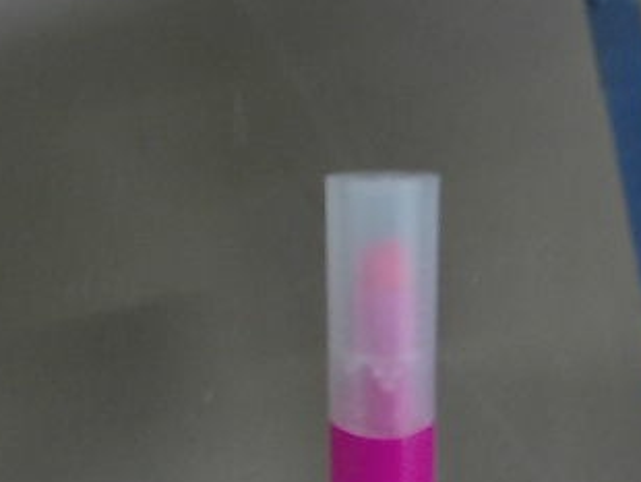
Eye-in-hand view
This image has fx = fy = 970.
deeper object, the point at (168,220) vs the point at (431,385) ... The point at (168,220)
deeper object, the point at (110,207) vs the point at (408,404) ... The point at (110,207)
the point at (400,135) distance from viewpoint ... 177 mm
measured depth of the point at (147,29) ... 171 mm
